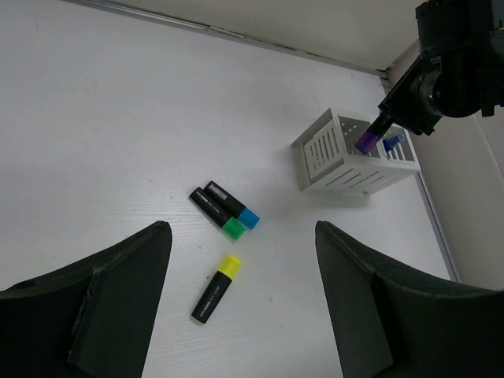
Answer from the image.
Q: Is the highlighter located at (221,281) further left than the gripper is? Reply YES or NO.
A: YES.
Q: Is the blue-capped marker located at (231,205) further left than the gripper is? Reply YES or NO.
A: YES.
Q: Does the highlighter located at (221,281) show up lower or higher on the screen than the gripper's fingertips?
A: Lower.
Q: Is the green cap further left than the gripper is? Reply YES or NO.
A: YES.
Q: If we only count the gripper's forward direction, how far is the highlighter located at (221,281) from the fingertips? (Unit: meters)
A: 0.104 m.
